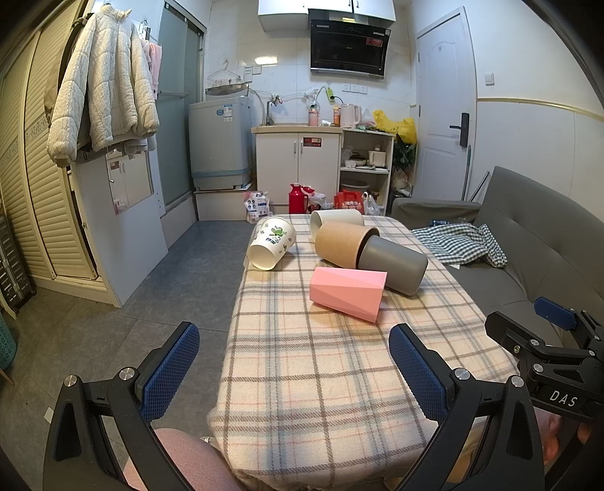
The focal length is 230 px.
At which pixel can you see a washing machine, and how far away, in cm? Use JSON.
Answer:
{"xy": [221, 144], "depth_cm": 167.7}

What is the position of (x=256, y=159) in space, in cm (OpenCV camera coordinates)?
(-34.1, -90.9, 199.1)

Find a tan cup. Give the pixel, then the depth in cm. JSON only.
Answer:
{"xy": [342, 242], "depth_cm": 36.8}

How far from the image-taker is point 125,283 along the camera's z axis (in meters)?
1.037

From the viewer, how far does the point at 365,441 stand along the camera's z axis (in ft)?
0.519

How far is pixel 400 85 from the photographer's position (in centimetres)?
169.0

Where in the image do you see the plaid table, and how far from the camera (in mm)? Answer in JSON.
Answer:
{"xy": [321, 378], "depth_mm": 225}

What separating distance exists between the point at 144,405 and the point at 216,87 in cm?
249.8

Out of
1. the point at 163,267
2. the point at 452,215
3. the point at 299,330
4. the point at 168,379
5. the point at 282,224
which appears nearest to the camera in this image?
the point at 168,379

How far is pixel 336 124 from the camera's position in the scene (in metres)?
1.844

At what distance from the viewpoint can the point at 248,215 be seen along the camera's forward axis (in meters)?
1.928

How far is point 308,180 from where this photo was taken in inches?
75.39

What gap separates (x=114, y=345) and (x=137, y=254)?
57.0cm

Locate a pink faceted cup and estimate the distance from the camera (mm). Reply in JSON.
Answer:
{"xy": [347, 289], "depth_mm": 283}

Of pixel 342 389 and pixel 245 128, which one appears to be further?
pixel 245 128

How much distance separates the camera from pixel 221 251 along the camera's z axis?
60.30 inches

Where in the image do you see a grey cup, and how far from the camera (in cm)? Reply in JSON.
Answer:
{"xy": [395, 264], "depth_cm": 31.3}

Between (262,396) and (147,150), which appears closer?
(262,396)

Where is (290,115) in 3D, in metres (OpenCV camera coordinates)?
(-0.026, -1.397, 1.962)

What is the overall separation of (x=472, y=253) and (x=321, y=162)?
1419 mm

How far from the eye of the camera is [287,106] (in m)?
1.917

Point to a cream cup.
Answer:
[336, 221]

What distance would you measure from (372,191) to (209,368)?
6.600 ft
